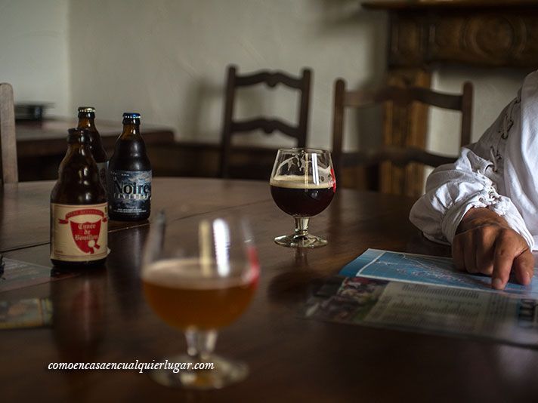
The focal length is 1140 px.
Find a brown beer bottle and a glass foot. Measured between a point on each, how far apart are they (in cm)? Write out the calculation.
Brown beer bottle: at (78, 209), depth ≈ 127.9 cm
Glass foot: at (200, 376), depth ≈ 102.0 cm
Offset across the image ≈ 21.9 cm
Depth offset = 127.9 − 102.0 = 25.9 cm
Total distance = √(offset across the image² + depth offset²) = √(21.9² + 25.9²) = 33.9 cm
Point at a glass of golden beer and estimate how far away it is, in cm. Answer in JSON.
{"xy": [200, 293], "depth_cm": 97.9}
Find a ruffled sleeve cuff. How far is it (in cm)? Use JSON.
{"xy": [493, 205], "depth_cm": 160.2}
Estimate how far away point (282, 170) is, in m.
1.51
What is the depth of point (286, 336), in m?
1.14
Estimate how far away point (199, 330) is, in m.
1.01
